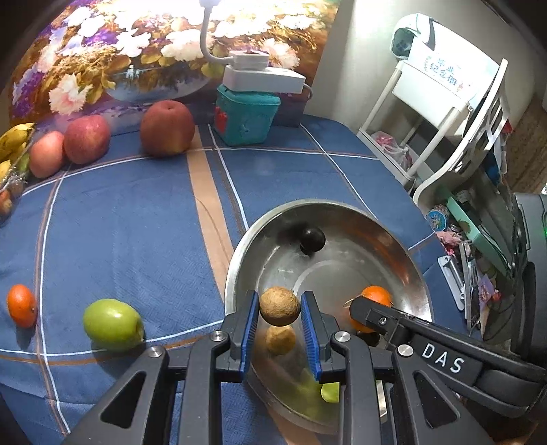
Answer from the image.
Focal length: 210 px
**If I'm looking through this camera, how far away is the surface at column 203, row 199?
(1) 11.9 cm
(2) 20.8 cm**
(2)

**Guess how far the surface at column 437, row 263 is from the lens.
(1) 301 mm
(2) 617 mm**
(1)

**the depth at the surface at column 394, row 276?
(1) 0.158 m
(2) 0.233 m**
(2)

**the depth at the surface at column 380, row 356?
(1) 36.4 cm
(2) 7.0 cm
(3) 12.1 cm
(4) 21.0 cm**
(2)

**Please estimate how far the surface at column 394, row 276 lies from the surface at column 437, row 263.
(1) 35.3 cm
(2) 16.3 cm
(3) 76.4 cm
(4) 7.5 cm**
(2)

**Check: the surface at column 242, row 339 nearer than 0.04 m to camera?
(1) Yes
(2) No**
(2)

